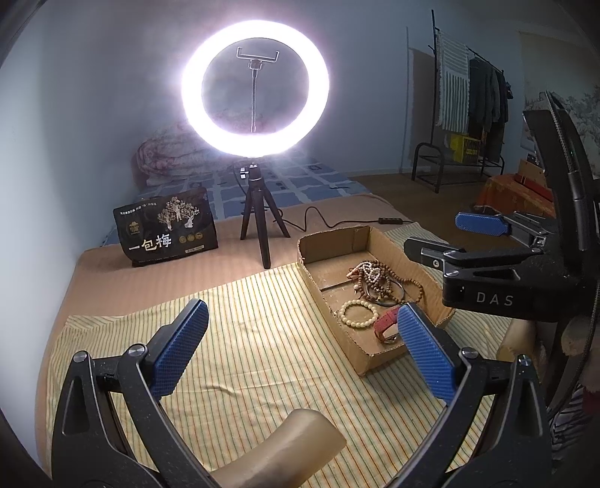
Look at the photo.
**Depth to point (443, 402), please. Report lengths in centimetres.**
I'd say 20.1cm.

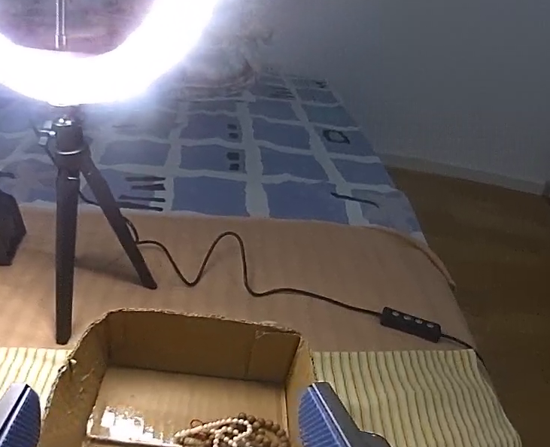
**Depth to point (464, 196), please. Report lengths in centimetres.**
I'd say 168.5cm.

